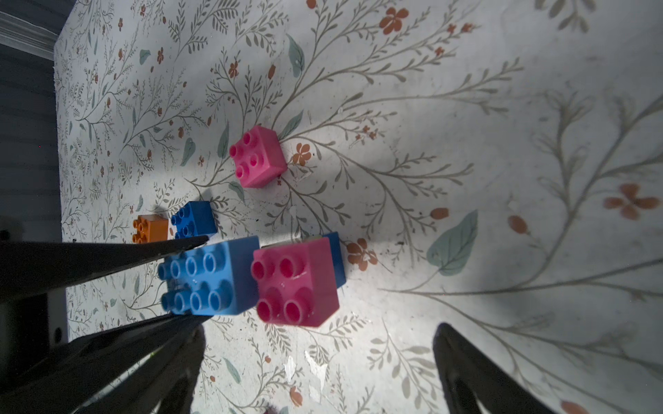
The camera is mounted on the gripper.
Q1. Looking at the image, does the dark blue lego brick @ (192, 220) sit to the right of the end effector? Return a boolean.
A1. false

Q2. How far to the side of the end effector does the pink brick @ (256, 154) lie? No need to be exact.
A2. 5 centimetres to the left

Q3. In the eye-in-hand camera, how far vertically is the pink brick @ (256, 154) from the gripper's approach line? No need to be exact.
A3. 5 centimetres up

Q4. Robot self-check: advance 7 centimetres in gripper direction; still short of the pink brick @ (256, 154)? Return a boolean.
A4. true

